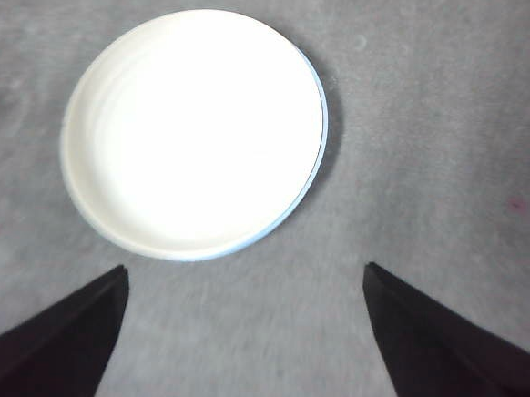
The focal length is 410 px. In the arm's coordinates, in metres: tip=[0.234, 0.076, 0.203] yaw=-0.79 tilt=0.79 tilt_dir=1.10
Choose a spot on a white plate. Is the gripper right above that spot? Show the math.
White plate: pixel (193, 136)
Where the gripper would land: (322, 314)
Gap right in the image ≈ -0.098 m
Gap up in the image ≈ 0.142 m
Image right, in the arm's axes = (cos(yaw), sin(yaw)) = (cos(-0.79), sin(-0.79)) = (0.704, -0.710)
Image up, in the arm's axes = (-sin(yaw), cos(yaw)) = (0.710, 0.704)
Move = gap right × image right + gap up × image up = -0.098 × (0.704, -0.710) + 0.142 × (0.710, 0.704) = (0.032, 0.170) m
Target = tip + move = (0.234, 0.076) + (0.032, 0.170) = (0.266, 0.246) m
Length of the move = √(0.032² + 0.170²) = 0.173 m
Lined up (within 0.02 m)? 0.173 ≥ 0.02, so no
